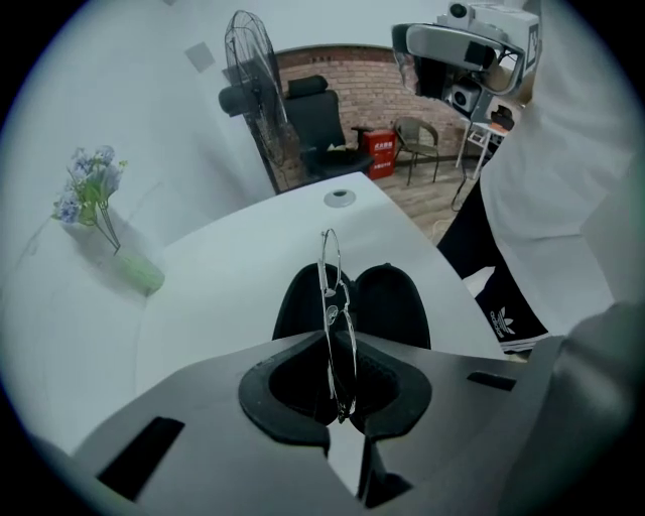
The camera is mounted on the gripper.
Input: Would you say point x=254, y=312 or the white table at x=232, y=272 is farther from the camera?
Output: white table at x=232, y=272
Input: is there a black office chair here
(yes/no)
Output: Yes
